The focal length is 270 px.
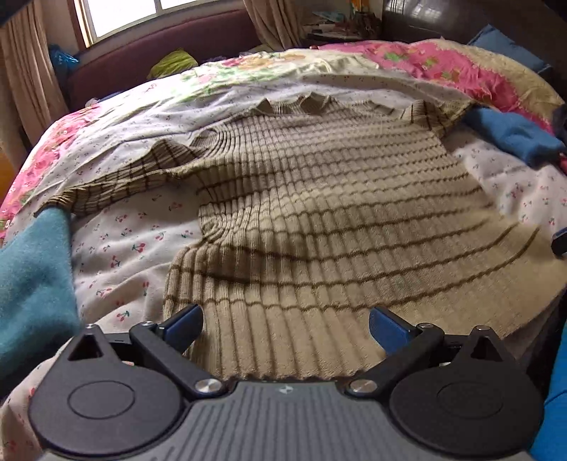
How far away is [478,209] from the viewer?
254 mm

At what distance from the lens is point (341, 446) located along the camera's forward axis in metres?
0.041

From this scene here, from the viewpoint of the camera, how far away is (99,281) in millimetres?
212

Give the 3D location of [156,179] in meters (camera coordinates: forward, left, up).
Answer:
(0.320, 0.176, 0.091)

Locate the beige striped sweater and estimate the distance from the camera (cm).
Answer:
(318, 212), 25.5 cm

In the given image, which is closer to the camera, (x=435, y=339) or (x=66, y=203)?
(x=435, y=339)

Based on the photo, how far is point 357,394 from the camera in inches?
2.29

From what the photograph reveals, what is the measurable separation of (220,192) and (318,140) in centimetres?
16.9

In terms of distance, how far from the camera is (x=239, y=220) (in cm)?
26.9

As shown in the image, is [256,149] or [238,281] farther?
[256,149]

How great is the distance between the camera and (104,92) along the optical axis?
1.459m

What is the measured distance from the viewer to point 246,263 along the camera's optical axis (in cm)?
20.5

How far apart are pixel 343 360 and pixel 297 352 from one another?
0.029 meters

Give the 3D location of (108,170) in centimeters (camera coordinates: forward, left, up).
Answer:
(37.8, 31.5, 13.5)

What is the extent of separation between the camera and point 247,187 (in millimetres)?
321

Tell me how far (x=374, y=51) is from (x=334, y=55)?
25.9 cm

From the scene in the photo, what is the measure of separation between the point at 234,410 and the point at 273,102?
21.61 inches

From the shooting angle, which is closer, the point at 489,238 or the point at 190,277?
the point at 190,277
